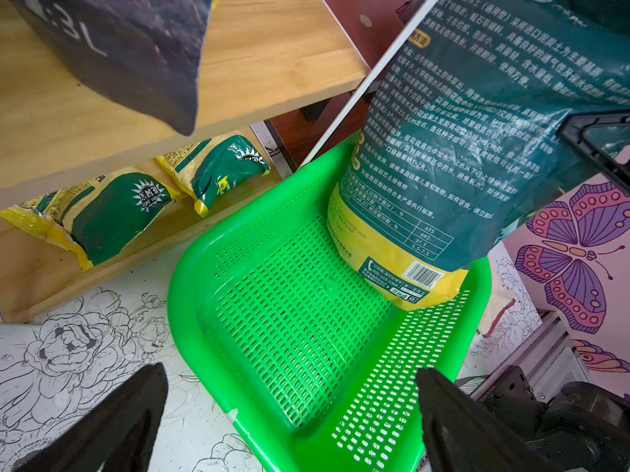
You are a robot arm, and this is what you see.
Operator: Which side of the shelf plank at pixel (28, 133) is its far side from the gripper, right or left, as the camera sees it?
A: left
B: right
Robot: A: left
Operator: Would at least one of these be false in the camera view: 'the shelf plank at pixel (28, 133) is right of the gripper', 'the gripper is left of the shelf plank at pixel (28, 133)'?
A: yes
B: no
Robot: A: yes
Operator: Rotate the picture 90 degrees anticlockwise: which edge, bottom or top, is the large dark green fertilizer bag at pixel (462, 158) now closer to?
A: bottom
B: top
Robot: B: top
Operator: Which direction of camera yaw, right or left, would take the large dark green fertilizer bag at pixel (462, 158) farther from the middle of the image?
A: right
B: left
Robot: B: left
